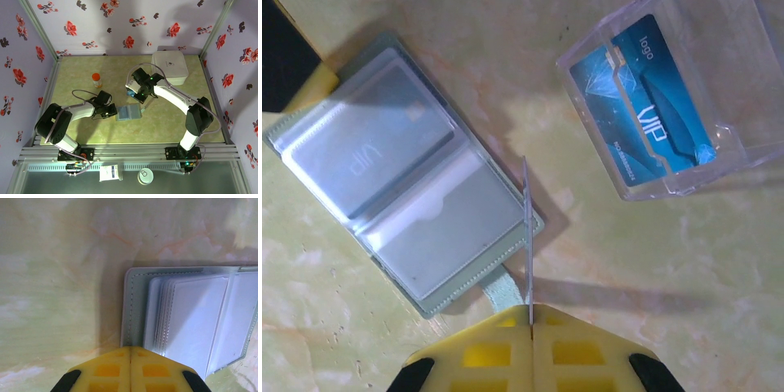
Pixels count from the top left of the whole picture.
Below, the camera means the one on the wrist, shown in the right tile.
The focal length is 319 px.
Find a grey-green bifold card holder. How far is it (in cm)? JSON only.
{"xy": [409, 175], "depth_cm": 19.9}
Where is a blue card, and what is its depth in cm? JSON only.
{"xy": [653, 98], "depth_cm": 17.8}
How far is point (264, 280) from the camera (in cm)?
21.2
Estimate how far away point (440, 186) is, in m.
0.204
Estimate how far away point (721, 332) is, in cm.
23.7
